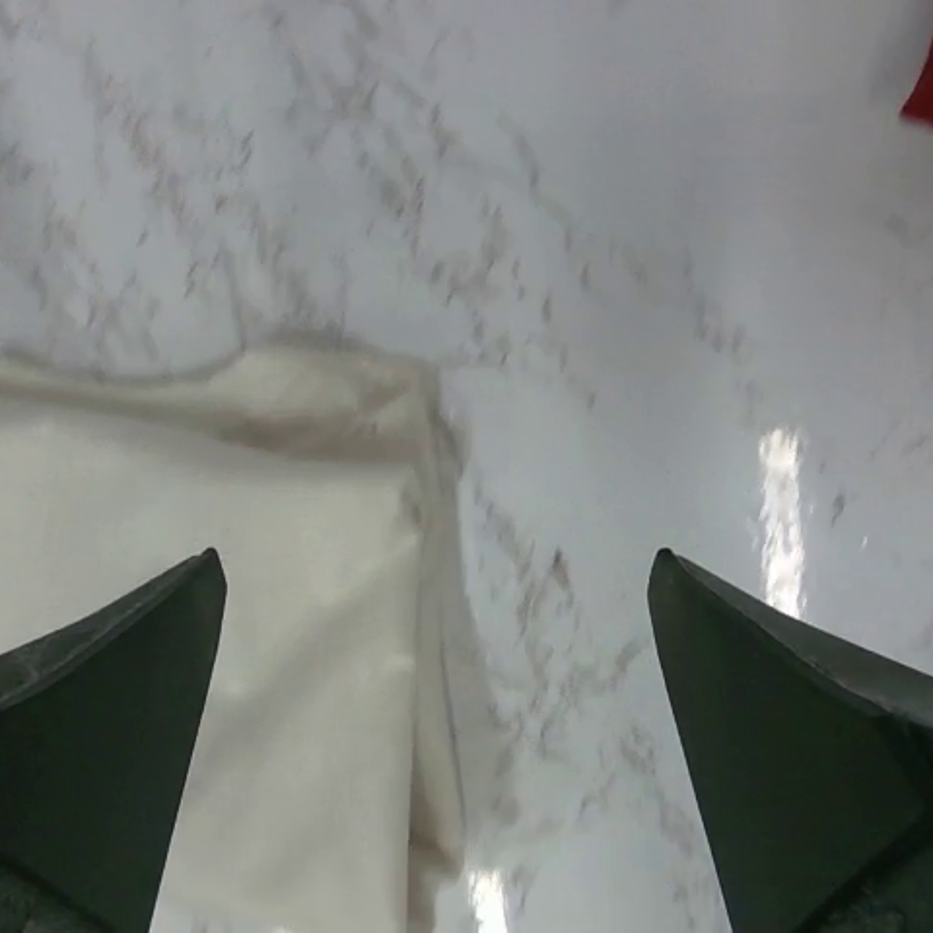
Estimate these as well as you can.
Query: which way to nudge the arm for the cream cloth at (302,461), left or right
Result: left
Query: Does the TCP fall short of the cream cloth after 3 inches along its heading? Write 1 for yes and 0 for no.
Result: 1
